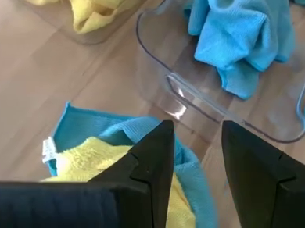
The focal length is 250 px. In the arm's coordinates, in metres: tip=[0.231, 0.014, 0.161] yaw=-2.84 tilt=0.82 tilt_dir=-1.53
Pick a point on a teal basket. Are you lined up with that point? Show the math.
Teal basket: at (159, 80)
Where the gripper would land, going straight down: (143, 177)
Offset right in the image ≈ 0.012 m
Offset up in the image ≈ 0.110 m
Image right, in the arm's axes = (cos(yaw), sin(yaw)) = (cos(-2.84), sin(-2.84)) = (-0.955, -0.297)
Image up, in the arm's axes = (-sin(yaw), cos(yaw)) = (0.297, -0.955)
Move = offset right × image right + offset up × image up = 0.012 × (-0.955, -0.297) + 0.110 × (0.297, -0.955) = (0.021, -0.109) m
Target = tip + move = (0.231, 0.014) + (0.021, -0.109) = (0.252, -0.095) m
Distance to move = √(0.021² + (-0.109)²) = 0.111 m
Lined up (within 0.02 m)? 0.111 ≥ 0.02, so no
